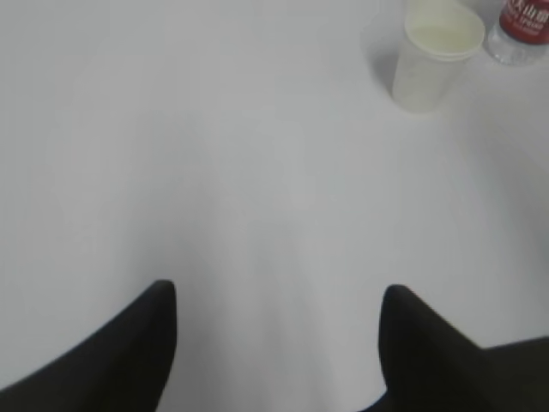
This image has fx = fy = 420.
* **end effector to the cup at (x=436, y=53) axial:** 29.5 centimetres
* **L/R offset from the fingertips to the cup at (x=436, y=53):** 13.7 centimetres to the right
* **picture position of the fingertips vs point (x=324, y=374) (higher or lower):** Higher
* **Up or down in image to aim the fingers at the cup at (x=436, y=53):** Up
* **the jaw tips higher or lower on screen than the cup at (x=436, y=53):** Lower
